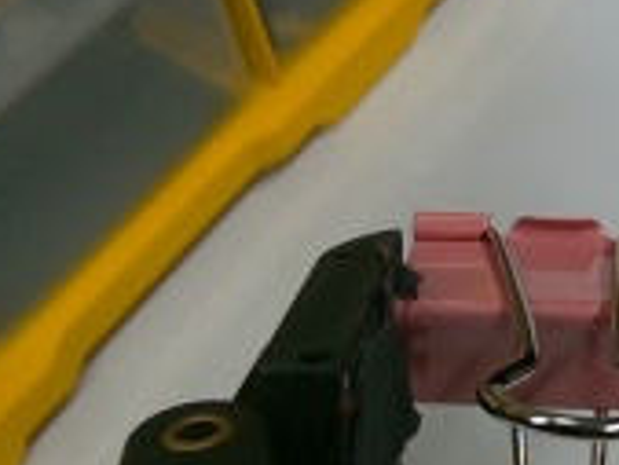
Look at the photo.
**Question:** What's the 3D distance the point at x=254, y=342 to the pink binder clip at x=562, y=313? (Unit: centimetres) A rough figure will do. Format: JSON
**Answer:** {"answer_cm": 17}

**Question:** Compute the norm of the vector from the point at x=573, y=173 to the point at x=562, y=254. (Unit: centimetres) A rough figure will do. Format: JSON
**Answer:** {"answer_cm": 17}

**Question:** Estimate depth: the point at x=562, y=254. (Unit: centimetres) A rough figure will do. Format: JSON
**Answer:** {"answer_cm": 9}

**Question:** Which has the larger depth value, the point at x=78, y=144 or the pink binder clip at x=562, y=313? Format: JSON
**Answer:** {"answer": "point at x=78, y=144"}

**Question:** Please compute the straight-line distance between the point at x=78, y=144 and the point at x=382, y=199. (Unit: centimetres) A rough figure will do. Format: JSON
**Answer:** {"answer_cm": 9}

